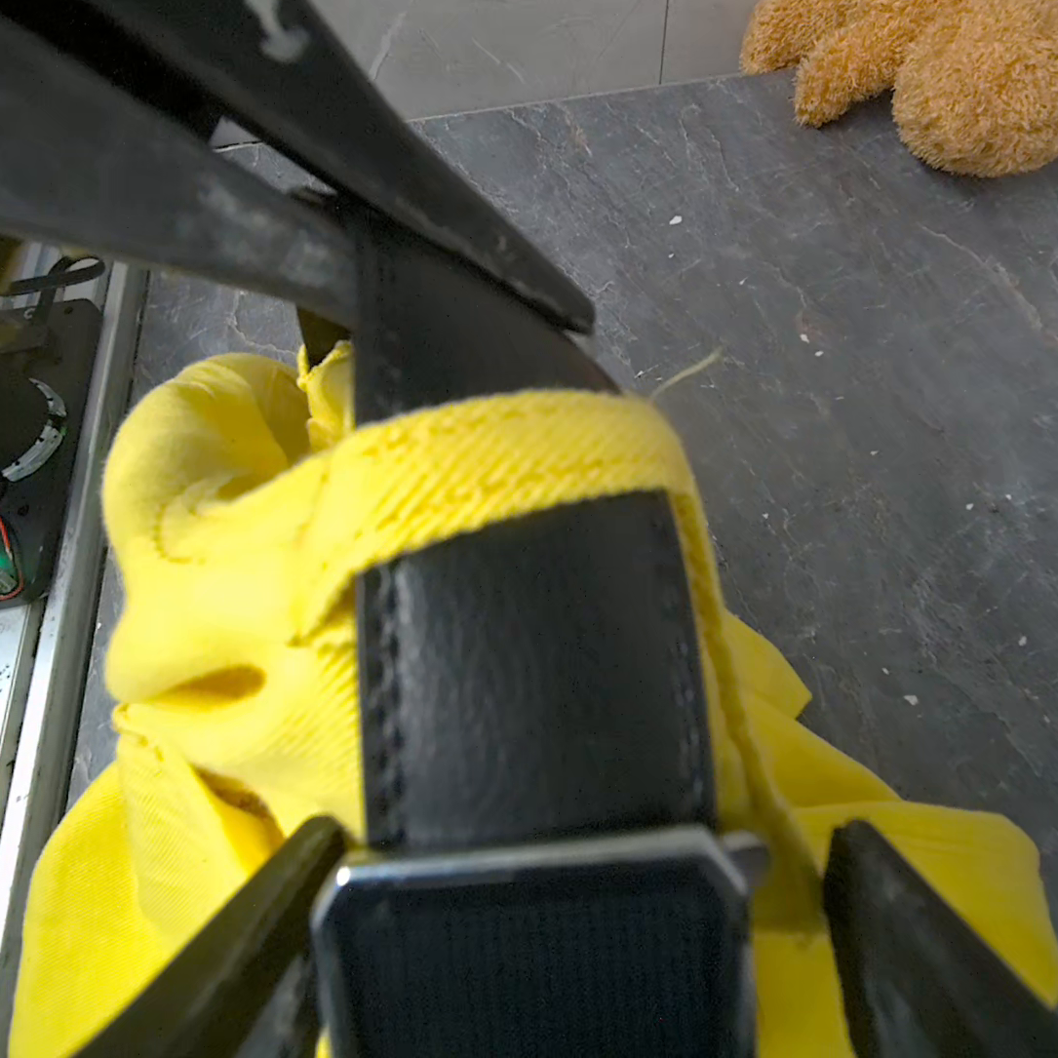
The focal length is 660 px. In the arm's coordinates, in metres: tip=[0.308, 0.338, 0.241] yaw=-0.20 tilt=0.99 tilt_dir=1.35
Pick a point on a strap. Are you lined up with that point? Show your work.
Strap: at (555, 694)
Spot straight below the gripper: (600, 847)
Offset right in the picture ~ -0.006 m
Offset up in the picture ~ 0.010 m
Picture right, in the arm's axes = (cos(yaw), sin(yaw)) = (cos(-0.20), sin(-0.20)) = (0.980, -0.199)
Picture up, in the arm's axes = (-sin(yaw), cos(yaw)) = (0.199, 0.980)
Move = offset right * picture right + offset up * picture up = -0.006 * (0.980, -0.199) + 0.010 * (0.199, 0.980) = (-0.004, 0.011) m
New position = tip + move = (0.308, 0.338) + (-0.004, 0.011) = (0.304, 0.349) m
Length of the move = sqrt((-0.004)**2 + 0.011**2) = 0.012 m
Lined up (within 0.02 m)? 0.012 < 0.02, so yes
